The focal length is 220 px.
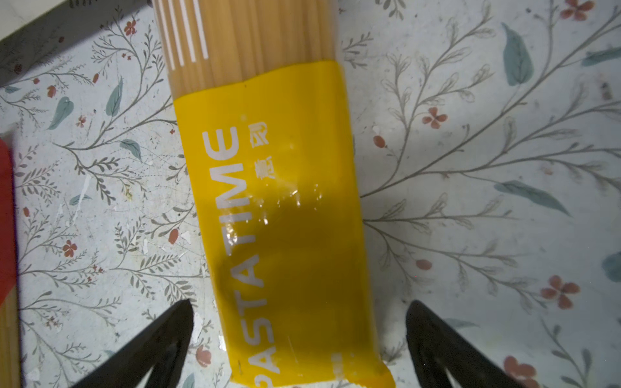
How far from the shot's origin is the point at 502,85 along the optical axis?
12.1 centimetres

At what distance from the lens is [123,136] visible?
7.00 inches

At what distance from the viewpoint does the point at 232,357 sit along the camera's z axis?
0.106m

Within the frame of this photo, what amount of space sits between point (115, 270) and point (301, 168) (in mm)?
177

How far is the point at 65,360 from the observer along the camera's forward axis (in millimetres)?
173

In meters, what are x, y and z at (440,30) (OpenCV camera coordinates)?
(0.085, -0.089, 0.131)

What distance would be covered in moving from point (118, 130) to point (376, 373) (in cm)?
23.8

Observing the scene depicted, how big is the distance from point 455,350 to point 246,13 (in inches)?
5.20

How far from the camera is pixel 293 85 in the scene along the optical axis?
8.8 centimetres

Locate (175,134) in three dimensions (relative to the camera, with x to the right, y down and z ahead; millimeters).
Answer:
(-95, -39, 167)

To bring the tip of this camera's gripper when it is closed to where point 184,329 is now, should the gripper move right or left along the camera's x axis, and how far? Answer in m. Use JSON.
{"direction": "left", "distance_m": 0.046}

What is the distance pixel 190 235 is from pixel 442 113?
7.10 inches

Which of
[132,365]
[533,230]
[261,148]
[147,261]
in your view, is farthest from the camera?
[147,261]

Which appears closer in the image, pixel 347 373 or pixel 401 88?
pixel 347 373

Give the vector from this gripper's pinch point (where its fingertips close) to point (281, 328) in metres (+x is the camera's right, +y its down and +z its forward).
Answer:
(-0.007, 0.009, 0.004)

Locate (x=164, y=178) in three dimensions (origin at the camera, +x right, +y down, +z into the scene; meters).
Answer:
(-0.103, -0.008, 0.166)

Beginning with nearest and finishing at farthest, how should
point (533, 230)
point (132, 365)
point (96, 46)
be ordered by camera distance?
point (132, 365), point (533, 230), point (96, 46)

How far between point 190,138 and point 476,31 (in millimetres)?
168

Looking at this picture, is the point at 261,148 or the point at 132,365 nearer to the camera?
the point at 132,365

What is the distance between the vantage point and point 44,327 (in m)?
0.180

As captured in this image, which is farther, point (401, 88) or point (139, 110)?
point (139, 110)

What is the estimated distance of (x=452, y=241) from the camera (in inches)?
4.76

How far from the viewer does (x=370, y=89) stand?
137 millimetres

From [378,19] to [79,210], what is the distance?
0.876 ft

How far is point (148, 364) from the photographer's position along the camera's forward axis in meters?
0.068

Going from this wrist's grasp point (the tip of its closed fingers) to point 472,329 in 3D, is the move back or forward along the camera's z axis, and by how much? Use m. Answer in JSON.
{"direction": "forward", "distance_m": 0.021}

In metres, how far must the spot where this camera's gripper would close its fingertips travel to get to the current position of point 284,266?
0.020
